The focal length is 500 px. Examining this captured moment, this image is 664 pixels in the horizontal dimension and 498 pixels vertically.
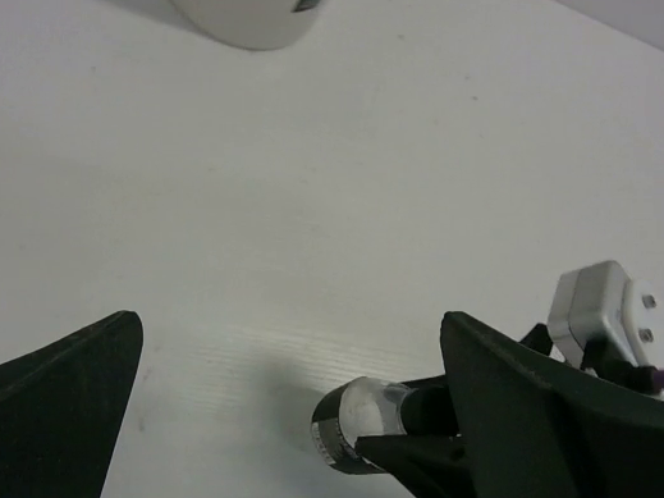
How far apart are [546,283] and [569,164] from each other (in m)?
0.17

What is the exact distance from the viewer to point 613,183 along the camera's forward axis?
0.63 metres

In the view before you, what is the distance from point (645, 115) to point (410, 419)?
0.64 meters

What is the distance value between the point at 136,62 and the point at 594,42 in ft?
2.00

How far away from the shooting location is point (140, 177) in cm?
38.9

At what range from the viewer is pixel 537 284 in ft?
1.72

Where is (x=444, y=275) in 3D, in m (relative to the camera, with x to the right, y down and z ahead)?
(0.106, 0.026, 0.479)

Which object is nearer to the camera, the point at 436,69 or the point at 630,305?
the point at 630,305

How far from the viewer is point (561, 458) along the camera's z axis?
0.08 m

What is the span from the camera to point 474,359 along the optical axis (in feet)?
0.40

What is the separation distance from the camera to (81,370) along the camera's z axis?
0.11 m

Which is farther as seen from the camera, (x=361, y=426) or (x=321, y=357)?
(x=321, y=357)

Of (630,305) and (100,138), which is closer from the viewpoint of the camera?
(630,305)

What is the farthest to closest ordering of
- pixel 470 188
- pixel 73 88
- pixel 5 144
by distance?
pixel 470 188, pixel 73 88, pixel 5 144

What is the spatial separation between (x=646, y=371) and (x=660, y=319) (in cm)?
2.5

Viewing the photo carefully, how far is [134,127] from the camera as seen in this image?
1.309 ft

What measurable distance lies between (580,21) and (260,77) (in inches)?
19.53

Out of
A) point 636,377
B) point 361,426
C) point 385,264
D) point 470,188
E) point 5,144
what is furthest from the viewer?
point 470,188

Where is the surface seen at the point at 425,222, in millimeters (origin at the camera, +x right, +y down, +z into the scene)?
(90, -26, 490)

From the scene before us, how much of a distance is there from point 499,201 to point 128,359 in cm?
47.3

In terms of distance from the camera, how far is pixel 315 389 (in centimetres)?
39.4

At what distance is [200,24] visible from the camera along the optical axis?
17.52 inches

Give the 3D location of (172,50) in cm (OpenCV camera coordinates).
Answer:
(-14.0, -17.3, 43.5)
